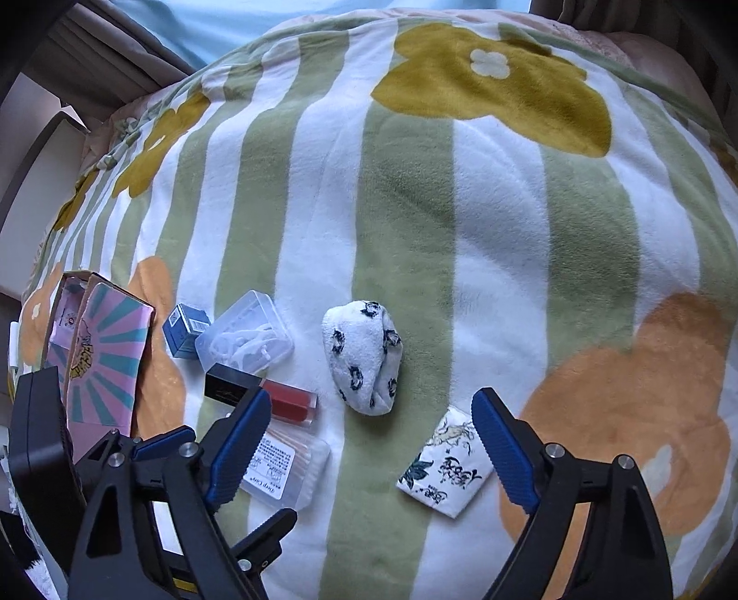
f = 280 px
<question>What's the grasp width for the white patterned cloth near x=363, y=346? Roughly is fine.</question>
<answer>Around 2 inches across.</answer>
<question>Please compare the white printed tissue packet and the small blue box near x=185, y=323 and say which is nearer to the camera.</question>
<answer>The closer one is the white printed tissue packet.</answer>
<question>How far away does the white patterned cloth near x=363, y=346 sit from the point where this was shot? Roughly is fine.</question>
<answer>I'd estimate 6 inches.</answer>
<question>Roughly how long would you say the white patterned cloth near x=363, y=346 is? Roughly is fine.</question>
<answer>Roughly 3 inches at its longest.</answer>
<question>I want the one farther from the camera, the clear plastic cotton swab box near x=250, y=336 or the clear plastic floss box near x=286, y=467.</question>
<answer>The clear plastic cotton swab box is further.</answer>
